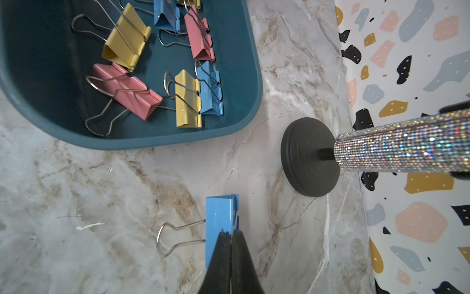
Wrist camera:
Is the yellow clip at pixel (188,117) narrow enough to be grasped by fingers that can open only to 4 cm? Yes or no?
yes
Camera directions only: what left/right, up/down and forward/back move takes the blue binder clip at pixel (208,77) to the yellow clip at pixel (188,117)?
left by 1.8 cm, down by 4.4 cm, back by 1.4 cm
